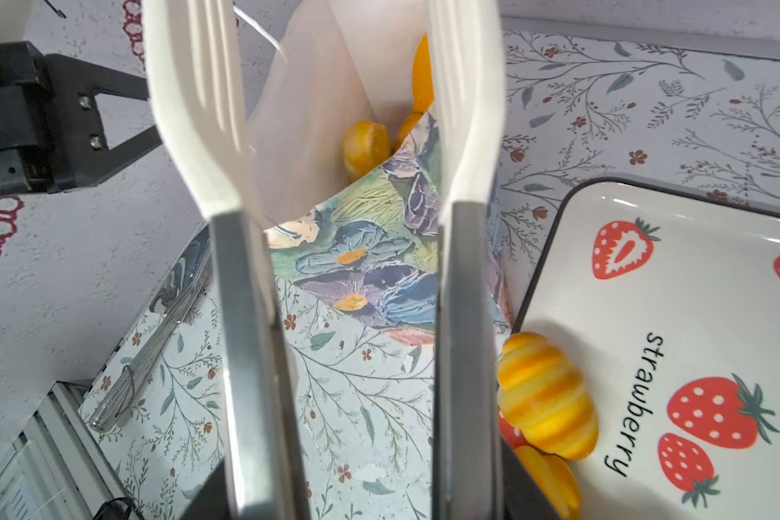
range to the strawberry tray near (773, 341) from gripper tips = 38.7 cm
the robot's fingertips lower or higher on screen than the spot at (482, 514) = higher
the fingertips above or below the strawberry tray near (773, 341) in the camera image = below
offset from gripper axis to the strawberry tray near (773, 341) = right: 30.9 cm; down: 14.5 cm
